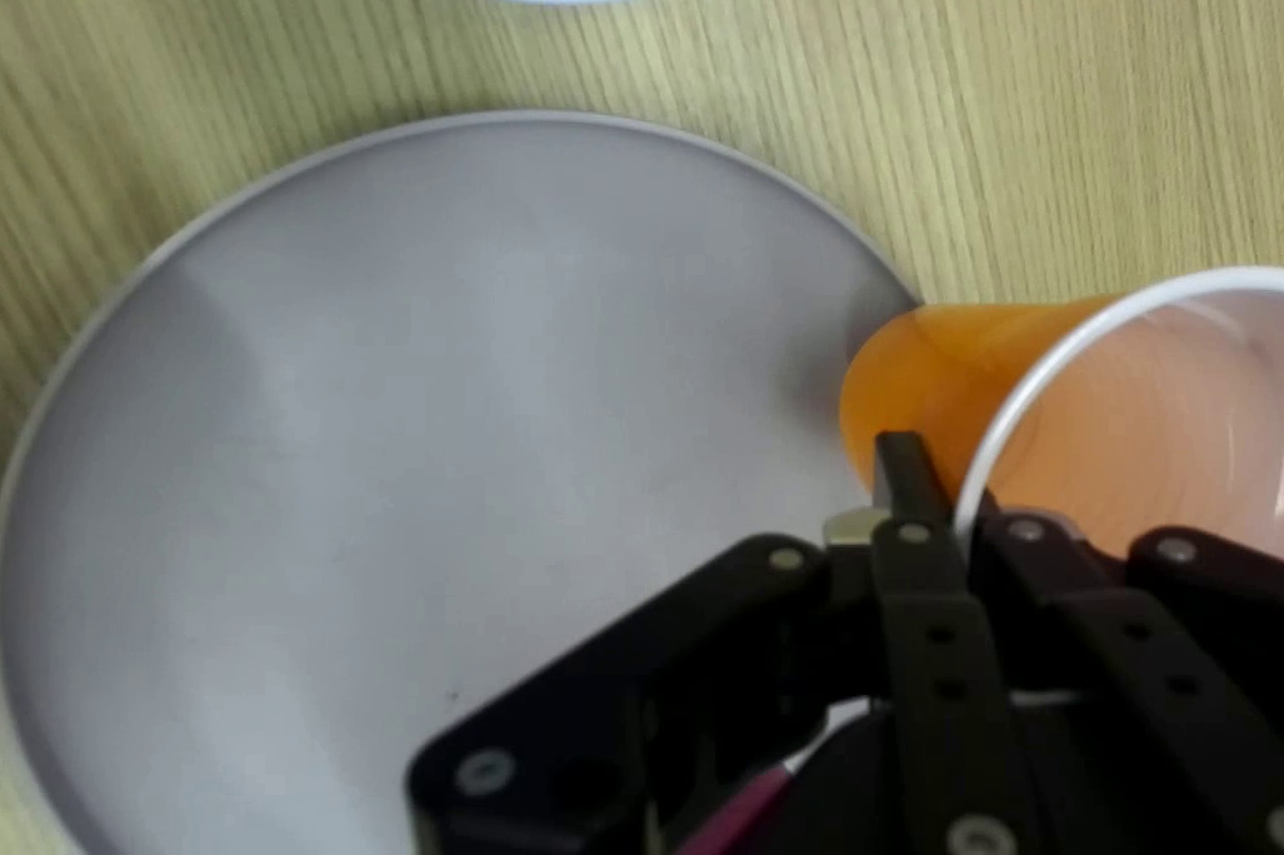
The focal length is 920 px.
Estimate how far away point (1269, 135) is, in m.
0.304
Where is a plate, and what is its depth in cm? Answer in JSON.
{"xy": [444, 443], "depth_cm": 24.5}
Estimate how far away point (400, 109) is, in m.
0.224
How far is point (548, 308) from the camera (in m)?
0.244
